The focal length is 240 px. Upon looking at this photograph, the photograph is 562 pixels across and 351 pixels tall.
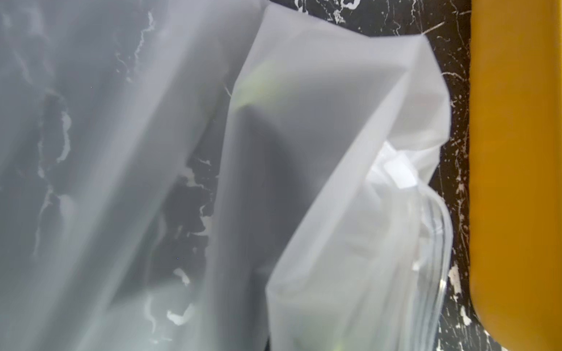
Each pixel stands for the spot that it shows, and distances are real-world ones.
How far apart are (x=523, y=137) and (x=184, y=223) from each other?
0.204 m

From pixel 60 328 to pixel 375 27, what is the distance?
0.261 m

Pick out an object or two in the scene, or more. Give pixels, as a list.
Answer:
- frosted zip-top bag [327,193]

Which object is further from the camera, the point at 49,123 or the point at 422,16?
the point at 422,16

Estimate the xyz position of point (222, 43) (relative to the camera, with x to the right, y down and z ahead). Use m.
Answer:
(-0.037, -0.078, 0.156)

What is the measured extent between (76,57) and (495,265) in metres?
0.272

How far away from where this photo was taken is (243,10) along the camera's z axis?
16.1cm

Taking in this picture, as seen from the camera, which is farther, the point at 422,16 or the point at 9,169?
the point at 422,16

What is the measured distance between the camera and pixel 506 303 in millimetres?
137

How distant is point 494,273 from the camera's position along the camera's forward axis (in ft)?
0.486

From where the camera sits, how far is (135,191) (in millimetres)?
138

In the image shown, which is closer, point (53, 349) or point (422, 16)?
point (53, 349)

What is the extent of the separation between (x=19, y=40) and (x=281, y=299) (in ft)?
0.603

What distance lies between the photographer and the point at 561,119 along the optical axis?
4.67 inches

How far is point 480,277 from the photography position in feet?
0.523

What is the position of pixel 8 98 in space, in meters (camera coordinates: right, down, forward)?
(-0.138, -0.036, 0.129)

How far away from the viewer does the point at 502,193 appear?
0.485 feet

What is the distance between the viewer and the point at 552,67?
0.126m
